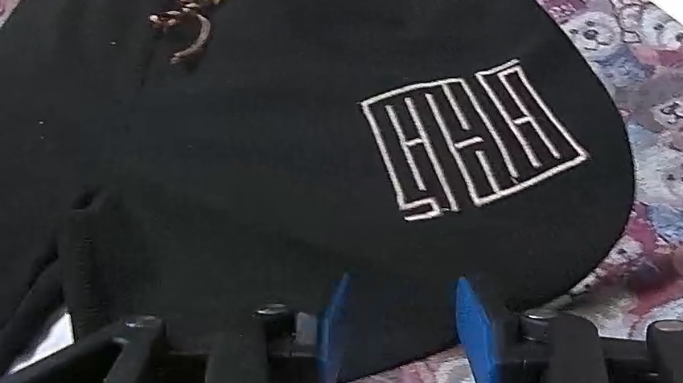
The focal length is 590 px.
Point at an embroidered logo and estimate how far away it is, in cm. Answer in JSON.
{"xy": [458, 144], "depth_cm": 26.4}
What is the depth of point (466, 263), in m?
0.23
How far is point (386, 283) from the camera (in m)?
0.23
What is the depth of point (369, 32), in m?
0.32
